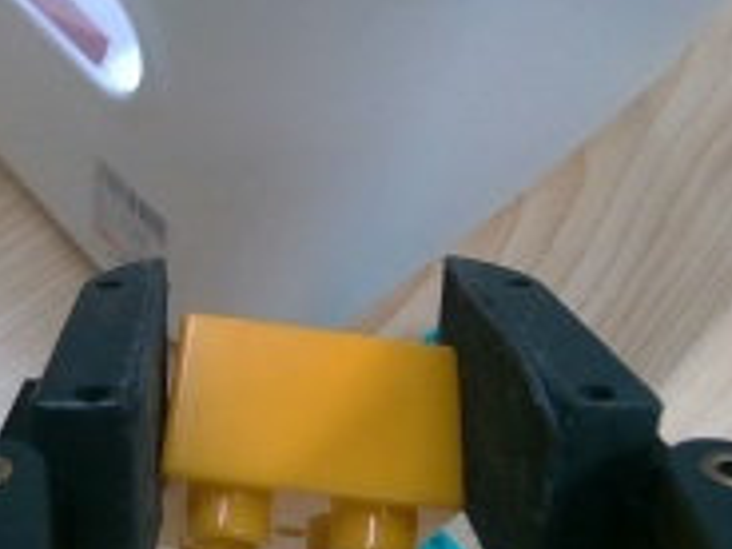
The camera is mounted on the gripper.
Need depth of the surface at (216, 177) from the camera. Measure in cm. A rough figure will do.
16 centimetres.
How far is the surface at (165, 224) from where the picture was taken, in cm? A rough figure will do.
19 centimetres.
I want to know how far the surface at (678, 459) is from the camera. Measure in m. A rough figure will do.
0.07 metres.
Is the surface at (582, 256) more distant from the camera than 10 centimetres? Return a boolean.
True
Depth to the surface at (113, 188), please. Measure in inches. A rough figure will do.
8 inches.
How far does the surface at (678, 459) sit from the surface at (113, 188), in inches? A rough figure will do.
6 inches.
